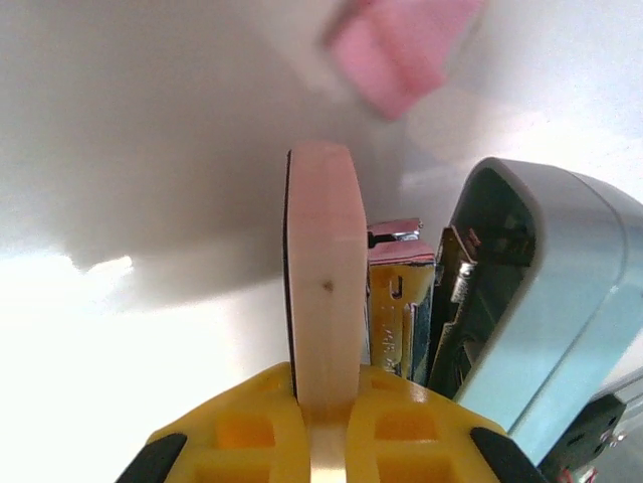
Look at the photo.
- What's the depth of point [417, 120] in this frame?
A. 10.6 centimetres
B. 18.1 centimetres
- A
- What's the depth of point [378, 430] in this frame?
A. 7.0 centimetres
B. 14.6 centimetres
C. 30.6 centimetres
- A
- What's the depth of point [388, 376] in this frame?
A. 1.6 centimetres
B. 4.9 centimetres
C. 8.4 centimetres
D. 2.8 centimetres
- C
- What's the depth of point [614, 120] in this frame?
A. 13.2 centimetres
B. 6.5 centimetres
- A
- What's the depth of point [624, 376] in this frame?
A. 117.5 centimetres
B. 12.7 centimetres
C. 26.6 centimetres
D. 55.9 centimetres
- C
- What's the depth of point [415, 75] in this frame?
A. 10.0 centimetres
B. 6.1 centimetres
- A
